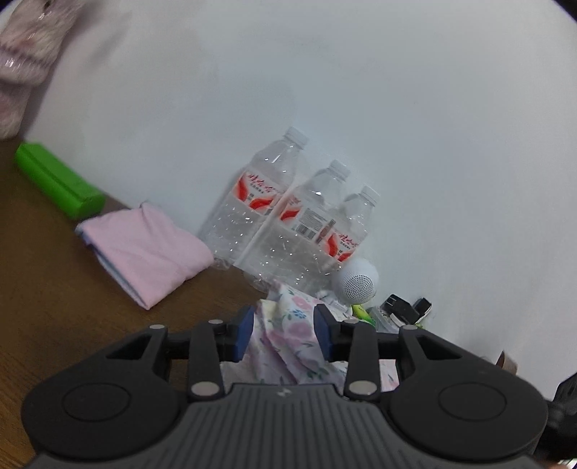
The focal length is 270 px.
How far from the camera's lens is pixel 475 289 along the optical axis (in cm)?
54.3

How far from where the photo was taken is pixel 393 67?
0.33m

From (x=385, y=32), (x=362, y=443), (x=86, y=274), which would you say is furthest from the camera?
(x=385, y=32)

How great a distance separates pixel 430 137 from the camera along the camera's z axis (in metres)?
0.39

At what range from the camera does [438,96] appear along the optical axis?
1.177 feet

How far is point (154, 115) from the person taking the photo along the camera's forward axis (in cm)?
31.6

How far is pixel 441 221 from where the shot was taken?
455 mm

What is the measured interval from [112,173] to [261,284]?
0.945 feet

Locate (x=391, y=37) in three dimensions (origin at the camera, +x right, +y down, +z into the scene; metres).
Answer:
(0.171, -0.334, 0.312)

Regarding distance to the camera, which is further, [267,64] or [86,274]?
[267,64]

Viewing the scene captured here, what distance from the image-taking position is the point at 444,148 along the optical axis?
1.301 feet

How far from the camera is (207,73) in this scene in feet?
1.01

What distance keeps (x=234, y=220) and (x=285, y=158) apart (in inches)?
4.28

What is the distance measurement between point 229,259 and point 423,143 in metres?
0.37

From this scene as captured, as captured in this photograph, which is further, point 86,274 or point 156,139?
point 156,139

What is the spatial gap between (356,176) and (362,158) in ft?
0.10

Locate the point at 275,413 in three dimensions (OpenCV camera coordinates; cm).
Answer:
(-0.2, 3.7, 5.1)
